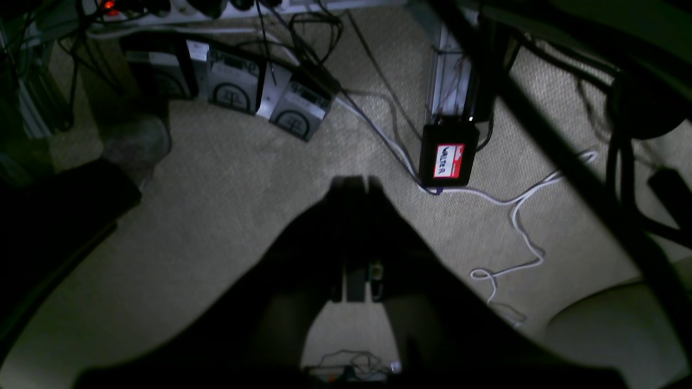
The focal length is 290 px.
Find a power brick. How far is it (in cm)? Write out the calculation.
Location: (449, 159)
Edge pixels: (446, 187), (452, 122)
Span in the image = √((452 - 446)² + (187 - 122)²) = 65 px
True span ≈ 13.6 cm
Distance = focal length × true span / span in the image = 290 × 13.6 / 65 = 60.7 cm
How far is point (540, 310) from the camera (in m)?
1.102
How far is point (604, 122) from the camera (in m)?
0.655
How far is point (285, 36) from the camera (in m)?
0.533
